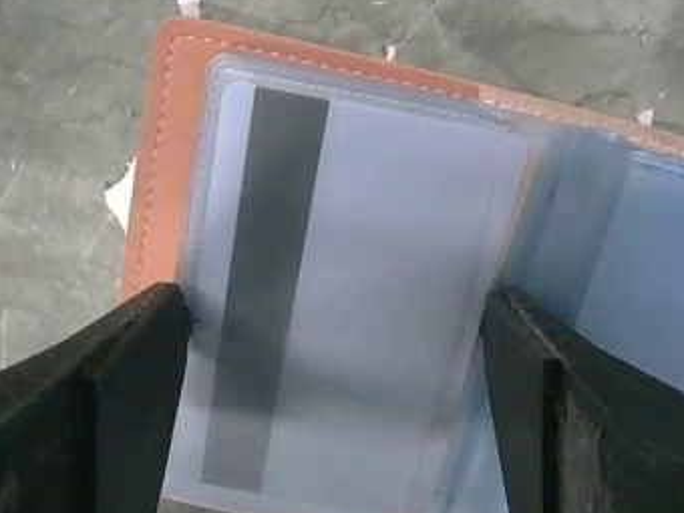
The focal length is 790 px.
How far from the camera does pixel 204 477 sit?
0.173m

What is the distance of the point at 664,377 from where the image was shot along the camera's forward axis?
149mm

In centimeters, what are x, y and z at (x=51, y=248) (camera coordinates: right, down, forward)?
(-6.0, -0.2, 16.4)

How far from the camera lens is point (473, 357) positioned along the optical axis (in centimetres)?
15.6

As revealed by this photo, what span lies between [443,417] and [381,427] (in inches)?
0.51

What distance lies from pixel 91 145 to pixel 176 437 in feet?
0.205

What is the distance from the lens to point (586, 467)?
0.088 metres

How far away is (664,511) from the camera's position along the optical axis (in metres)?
0.066

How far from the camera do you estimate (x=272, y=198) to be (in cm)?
14.7

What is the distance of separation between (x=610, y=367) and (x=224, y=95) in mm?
81

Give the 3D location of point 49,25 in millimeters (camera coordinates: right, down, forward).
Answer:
(-54, -43, 146)

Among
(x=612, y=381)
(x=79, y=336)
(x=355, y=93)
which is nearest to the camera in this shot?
(x=612, y=381)

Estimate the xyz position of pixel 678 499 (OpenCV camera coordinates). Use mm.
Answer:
(27, 19, 63)

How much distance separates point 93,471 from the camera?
103mm

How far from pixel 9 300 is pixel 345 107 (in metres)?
0.085

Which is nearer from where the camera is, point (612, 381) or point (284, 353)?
point (612, 381)

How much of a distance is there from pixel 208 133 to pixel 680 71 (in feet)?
0.280

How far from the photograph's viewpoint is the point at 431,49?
13.9cm

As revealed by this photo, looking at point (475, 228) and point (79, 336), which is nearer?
point (79, 336)

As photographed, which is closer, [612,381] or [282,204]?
[612,381]

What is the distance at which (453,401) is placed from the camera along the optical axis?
161 mm

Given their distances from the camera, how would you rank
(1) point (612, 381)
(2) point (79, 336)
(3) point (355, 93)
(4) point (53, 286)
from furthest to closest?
(4) point (53, 286) > (3) point (355, 93) > (2) point (79, 336) > (1) point (612, 381)

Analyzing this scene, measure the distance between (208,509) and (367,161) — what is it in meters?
0.094
